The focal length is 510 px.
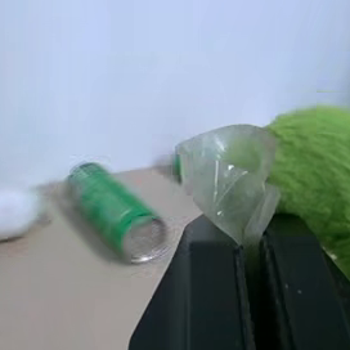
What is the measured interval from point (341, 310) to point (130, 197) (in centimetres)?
46.3

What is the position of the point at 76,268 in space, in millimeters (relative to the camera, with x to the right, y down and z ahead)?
(-92, 89, 479)

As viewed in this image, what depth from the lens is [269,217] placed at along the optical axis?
8.1 centimetres

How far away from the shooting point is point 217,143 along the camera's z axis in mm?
93

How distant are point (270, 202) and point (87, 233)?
47.4 cm

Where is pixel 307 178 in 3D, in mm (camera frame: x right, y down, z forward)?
(23, 1, 89)

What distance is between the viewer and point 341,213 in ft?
0.297

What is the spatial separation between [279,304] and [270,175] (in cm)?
2.9

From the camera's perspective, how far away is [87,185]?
1.769 feet

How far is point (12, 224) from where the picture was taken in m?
0.488

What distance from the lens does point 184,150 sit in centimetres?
9.7

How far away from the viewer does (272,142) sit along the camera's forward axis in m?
0.089

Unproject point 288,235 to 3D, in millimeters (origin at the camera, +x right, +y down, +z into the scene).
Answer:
(17, 9, 76)

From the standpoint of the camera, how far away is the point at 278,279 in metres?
0.068

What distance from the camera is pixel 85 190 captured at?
537 millimetres

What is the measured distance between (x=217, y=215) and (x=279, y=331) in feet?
0.084
